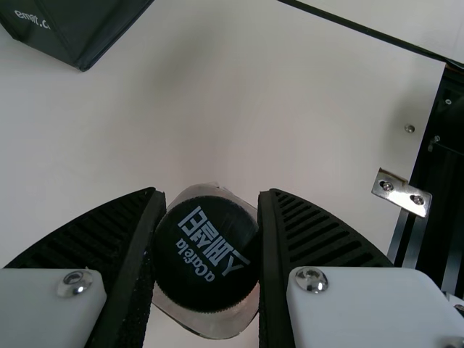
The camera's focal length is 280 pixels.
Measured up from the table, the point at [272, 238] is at 9.2 inches.
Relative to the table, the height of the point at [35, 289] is 10.0 inches.
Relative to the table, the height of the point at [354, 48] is 0.0 inches.
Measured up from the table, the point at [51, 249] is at 9.4 inches.
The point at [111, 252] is 9.4 inches above the table.
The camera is 12.9 inches above the table.
